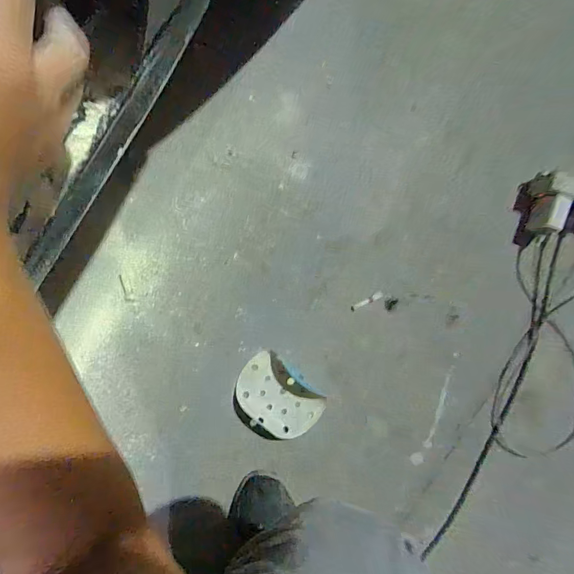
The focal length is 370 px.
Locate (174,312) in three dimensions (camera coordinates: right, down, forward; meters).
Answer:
(-0.174, 0.040, 0.561)

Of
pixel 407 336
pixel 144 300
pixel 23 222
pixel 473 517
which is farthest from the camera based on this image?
pixel 473 517

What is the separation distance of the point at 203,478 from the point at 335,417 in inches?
9.11

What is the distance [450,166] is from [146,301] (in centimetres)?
52.1

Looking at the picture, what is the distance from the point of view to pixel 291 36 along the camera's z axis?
1.913 feet

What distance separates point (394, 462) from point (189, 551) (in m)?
0.355

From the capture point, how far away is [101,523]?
0.761 feet

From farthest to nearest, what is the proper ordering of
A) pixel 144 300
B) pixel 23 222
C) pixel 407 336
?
pixel 407 336 > pixel 144 300 > pixel 23 222

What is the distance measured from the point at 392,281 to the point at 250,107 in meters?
0.347

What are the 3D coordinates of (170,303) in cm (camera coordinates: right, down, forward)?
(-17.9, 2.6, 55.9)

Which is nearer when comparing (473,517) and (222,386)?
(222,386)

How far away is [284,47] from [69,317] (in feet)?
1.723

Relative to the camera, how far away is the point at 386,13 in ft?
1.997

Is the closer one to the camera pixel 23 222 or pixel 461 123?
pixel 23 222

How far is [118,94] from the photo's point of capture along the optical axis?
0.314 m

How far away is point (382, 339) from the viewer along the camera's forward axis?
0.607 m

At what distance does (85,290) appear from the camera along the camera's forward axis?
542mm

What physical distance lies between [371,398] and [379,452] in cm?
9.1

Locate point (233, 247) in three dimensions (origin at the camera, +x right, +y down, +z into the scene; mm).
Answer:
(-82, -60, 566)

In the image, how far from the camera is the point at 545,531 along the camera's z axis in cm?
58.8

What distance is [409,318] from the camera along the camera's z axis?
0.606 meters

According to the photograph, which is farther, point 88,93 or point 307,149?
point 307,149

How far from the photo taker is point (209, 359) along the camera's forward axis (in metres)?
0.568
